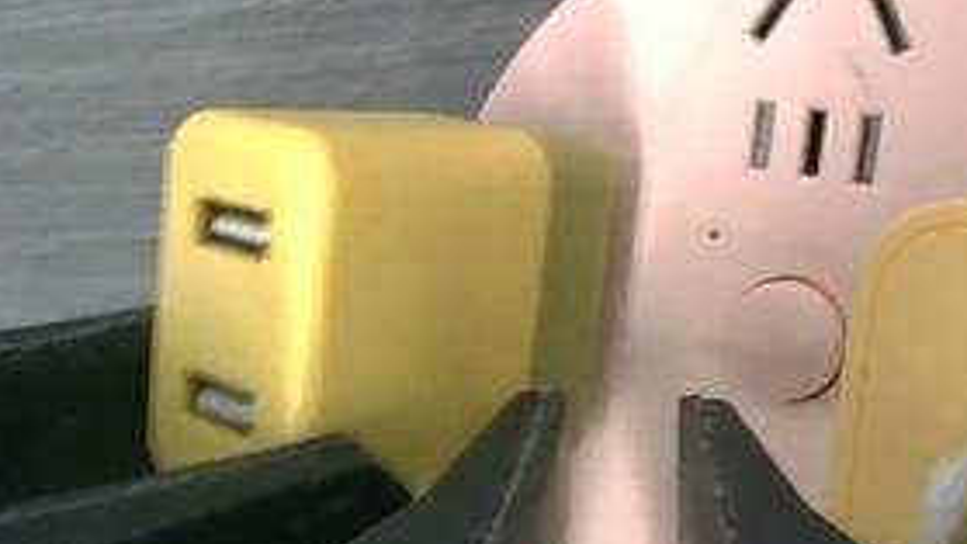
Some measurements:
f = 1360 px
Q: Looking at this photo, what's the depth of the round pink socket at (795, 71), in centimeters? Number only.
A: 15.2
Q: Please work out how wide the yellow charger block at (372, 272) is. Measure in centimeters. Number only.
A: 3.3
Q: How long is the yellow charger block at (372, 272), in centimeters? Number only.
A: 4.9
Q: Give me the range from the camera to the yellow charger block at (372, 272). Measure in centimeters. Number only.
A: 12.9
